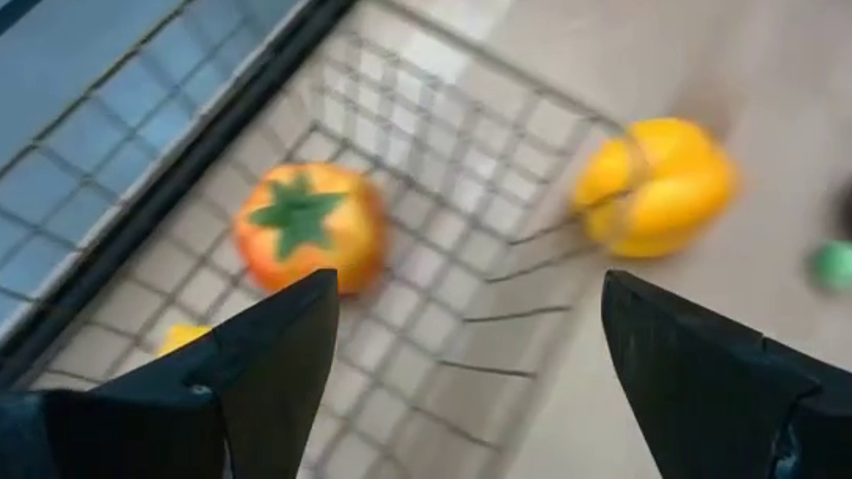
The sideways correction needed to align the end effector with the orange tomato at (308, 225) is 72 mm to the left.
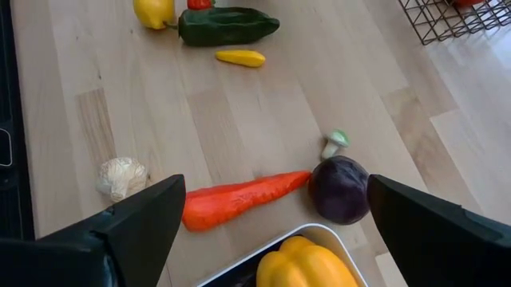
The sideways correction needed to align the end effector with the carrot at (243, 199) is 23 mm to the left.
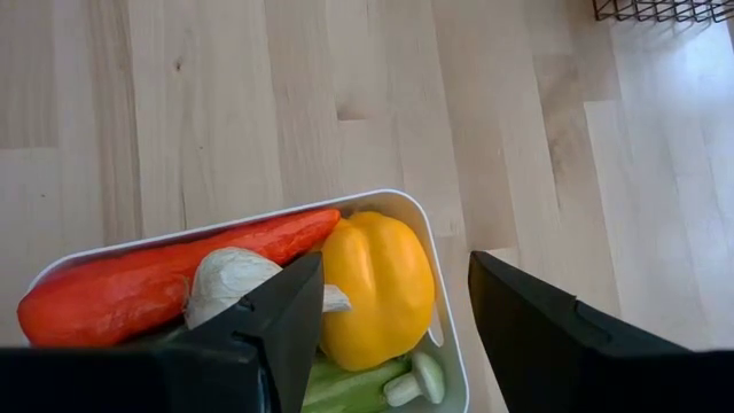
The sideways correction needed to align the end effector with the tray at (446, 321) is 35 mm to the right.
